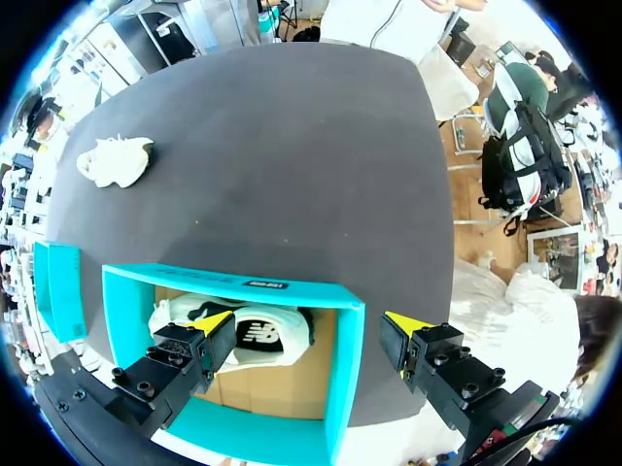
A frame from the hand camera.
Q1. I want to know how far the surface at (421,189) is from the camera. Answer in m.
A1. 0.347 m

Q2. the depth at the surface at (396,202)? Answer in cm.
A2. 34.4 cm

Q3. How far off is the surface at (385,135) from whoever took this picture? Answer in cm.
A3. 35.8 cm

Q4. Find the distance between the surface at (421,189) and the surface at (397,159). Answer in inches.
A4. 2.9 in

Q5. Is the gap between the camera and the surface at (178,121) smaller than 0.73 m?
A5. yes

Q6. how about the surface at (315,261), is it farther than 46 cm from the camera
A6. no

